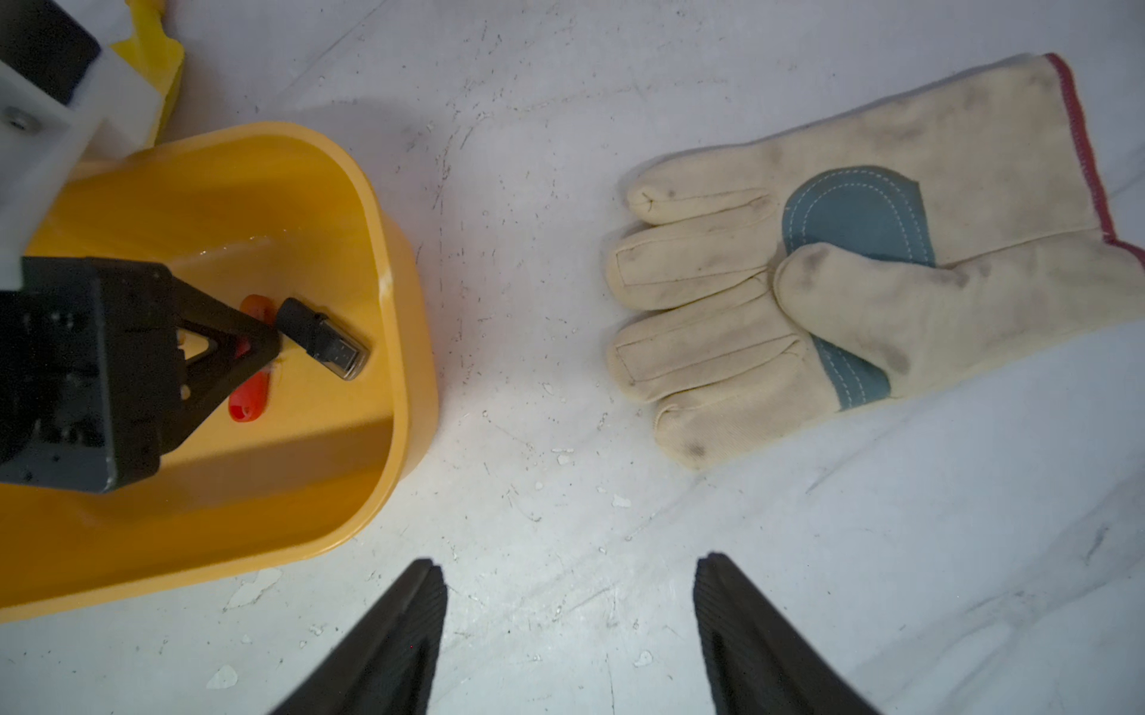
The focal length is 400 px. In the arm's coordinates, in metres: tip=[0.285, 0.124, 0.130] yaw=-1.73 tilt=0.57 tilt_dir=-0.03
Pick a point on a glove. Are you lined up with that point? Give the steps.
Glove: pixel (868, 260)
Spot straight below the gripper: (586, 478)
Error right in the image ~ 0.135 m
Error up in the image ~ 0.101 m
Image right, in the arm's axes = (cos(yaw), sin(yaw)) = (cos(-1.73), sin(-1.73)) = (-0.159, -0.987)
Image up, in the arm's axes = (-sin(yaw), cos(yaw)) = (0.987, -0.159)
Move = error right * image right + error up * image up = 0.135 * (-0.159, -0.987) + 0.101 * (0.987, -0.159) = (0.078, -0.149) m
New position = tip + move = (0.285, 0.124) + (0.078, -0.149) = (0.363, -0.025) m
Distance to move = sqrt(0.078**2 + (-0.149)**2) = 0.168 m
Lined up (within 0.02 m)? 0.168 >= 0.02, so no
